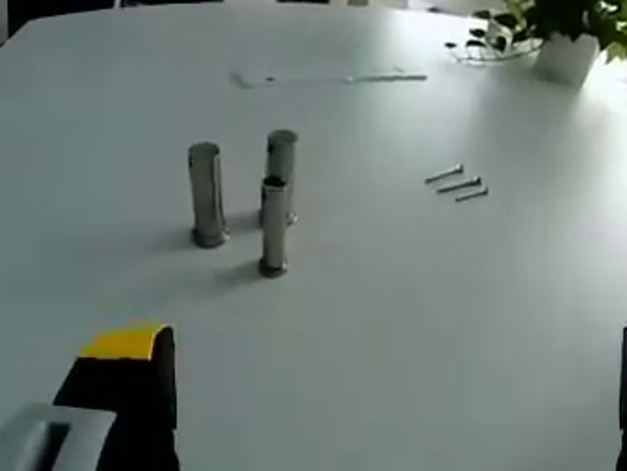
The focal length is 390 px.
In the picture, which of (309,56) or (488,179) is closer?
(488,179)

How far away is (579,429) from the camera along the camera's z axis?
0.524 ft

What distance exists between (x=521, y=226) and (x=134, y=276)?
0.291m

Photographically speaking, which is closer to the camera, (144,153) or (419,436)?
(419,436)

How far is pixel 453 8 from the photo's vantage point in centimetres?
292.5

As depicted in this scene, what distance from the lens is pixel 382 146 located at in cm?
37.4

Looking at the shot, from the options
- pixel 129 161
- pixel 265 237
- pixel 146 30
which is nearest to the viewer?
pixel 265 237

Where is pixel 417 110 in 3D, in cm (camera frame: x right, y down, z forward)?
(12.6, -15.1, 45.2)

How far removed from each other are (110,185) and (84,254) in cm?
7.6

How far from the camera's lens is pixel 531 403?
17.6 centimetres

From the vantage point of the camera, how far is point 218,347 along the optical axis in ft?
0.650

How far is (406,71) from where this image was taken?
566mm

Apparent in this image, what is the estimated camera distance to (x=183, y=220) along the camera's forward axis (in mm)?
267

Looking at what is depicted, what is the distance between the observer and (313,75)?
510mm

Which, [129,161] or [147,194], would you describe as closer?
[147,194]

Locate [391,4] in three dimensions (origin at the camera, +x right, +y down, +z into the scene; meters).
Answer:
(0.616, -1.953, 2.899)

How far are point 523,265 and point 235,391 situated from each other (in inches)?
8.34

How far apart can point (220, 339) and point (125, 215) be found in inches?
4.89

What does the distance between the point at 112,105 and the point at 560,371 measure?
471 mm

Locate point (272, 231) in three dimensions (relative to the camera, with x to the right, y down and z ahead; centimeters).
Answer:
(-2.3, -0.2, 21.9)

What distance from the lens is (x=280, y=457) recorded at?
15.7cm

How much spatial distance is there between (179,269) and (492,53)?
0.866m

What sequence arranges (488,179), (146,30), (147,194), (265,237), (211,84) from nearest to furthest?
(265,237) → (147,194) → (488,179) → (211,84) → (146,30)
